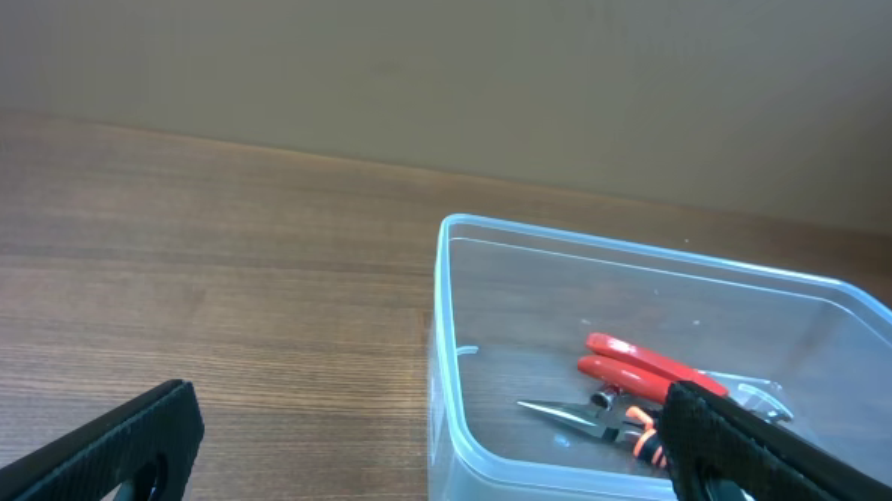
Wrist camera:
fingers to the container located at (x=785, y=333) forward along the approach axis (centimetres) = 23
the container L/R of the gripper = right
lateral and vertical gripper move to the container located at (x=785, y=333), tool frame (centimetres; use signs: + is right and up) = 27, -16
